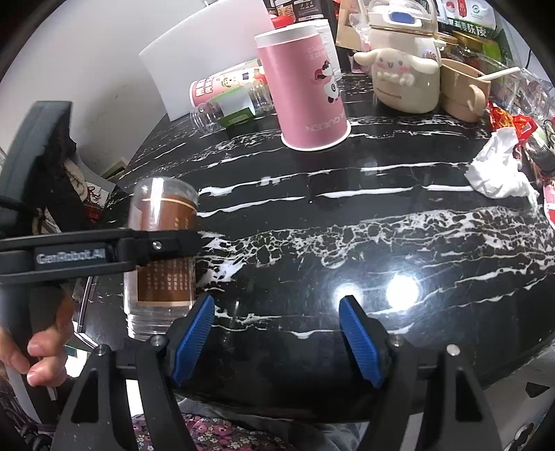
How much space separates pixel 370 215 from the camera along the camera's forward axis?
0.163 metres

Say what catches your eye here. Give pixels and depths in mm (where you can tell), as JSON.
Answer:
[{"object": "crumpled tissue", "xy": [500, 173]}, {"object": "cream mug-shaped jar", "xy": [402, 72]}, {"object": "pink paper cup", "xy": [305, 93], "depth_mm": 168}, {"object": "clear bottle", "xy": [228, 109]}]

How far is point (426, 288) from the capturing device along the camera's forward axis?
12.1cm

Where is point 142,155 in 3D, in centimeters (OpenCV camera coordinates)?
(-33.7, -21.2, 43.0)

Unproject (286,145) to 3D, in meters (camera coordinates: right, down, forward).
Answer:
(0.013, -0.114, 0.242)

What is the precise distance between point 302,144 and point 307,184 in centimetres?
5.8

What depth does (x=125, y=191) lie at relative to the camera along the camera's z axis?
1.180 ft

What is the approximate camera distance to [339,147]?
214mm

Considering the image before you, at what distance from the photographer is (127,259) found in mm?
78

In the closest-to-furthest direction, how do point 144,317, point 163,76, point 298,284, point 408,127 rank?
point 144,317 < point 298,284 < point 408,127 < point 163,76

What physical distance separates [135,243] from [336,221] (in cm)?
14.6

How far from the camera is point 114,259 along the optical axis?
0.076 meters

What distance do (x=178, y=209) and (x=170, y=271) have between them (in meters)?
0.045

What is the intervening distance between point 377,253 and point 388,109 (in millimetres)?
223

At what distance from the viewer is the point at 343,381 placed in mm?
112

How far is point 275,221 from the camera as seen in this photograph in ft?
0.628

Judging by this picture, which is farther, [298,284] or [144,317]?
[298,284]
